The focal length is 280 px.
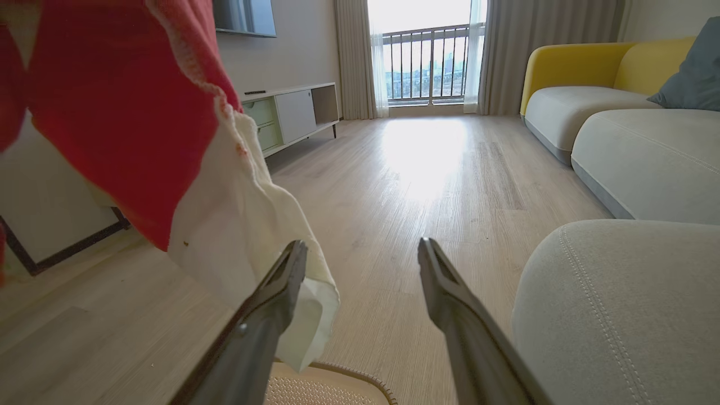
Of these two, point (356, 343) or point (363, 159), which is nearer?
point (356, 343)

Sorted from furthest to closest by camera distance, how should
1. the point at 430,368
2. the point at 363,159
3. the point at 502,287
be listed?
the point at 363,159 → the point at 502,287 → the point at 430,368

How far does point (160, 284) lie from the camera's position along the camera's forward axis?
934 millimetres

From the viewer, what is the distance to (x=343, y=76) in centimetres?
336.6

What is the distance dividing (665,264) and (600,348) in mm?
145

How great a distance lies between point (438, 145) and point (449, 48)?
1.67 metres

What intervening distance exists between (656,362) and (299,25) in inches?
116.53

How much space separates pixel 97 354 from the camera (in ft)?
2.30

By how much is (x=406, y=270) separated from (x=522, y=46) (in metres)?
3.06

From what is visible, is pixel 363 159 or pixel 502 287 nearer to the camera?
pixel 502 287

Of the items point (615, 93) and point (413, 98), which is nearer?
point (615, 93)

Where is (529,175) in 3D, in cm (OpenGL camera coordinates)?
(90.7, 14.7, -148.1)

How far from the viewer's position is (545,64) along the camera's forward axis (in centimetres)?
218.4

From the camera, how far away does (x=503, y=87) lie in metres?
3.01

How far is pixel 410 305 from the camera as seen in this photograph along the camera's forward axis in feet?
2.48

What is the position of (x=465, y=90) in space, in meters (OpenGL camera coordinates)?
(1.225, 1.295, -3.213)

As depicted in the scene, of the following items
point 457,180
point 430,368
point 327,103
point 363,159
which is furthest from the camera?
point 327,103

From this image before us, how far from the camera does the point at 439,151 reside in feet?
6.62

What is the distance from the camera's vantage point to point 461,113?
127.24 inches

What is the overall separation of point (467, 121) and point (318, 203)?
2126mm

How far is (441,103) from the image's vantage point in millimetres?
3323

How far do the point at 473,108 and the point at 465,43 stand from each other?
70.7 cm

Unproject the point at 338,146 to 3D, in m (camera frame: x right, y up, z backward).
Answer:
(-0.180, 0.479, -2.388)
